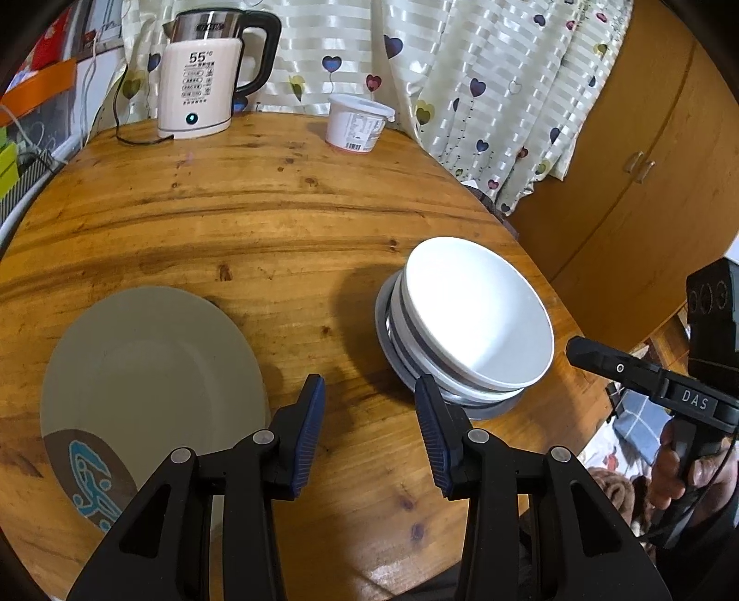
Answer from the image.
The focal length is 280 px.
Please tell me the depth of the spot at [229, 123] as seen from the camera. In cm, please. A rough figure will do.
40 centimeters.
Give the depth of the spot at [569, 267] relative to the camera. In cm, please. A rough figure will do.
85 centimeters.
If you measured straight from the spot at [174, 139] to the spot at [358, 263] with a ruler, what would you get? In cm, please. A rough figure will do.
40 centimeters.
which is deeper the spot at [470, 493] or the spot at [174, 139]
The spot at [174, 139].
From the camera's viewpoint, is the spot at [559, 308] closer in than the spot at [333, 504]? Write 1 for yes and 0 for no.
0
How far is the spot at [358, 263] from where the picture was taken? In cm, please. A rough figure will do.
26 centimeters.
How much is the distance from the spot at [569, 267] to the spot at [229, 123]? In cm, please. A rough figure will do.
112 centimeters.
